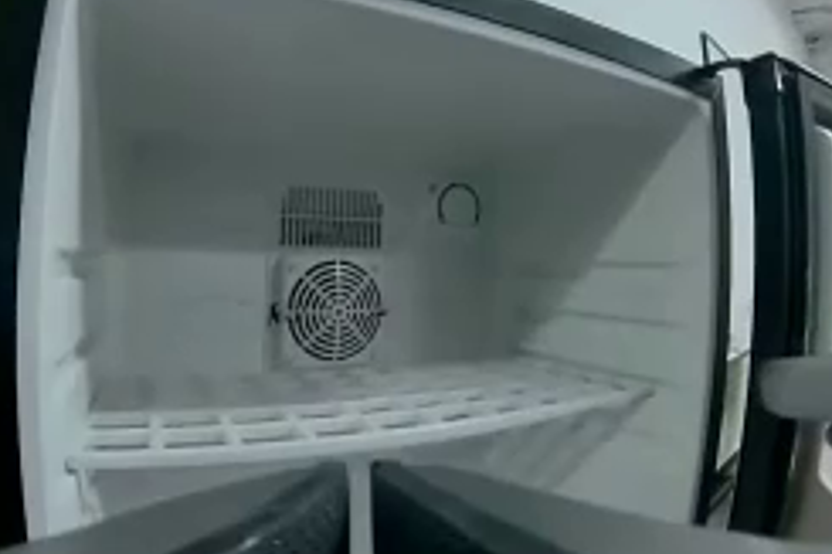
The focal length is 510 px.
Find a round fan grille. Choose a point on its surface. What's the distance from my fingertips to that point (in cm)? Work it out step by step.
Where the fingertips would meet: pixel (384, 451), depth ≈ 11.0 cm
Round fan grille: pixel (334, 307), depth ≈ 38.2 cm
Ahead = object depth - fingertip depth = 38.2 - 11.0 = 27.2 cm
Right of the fingertips ≈ -1.9 cm
Down from the fingertips ≈ 1.6 cm
Straight-line distance = √(ahead² + right² + down²) = √(27.2² + (-1.9)² + 1.6²) = 27.3 cm
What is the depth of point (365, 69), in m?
0.245
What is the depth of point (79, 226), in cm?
19.6
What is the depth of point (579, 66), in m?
0.240
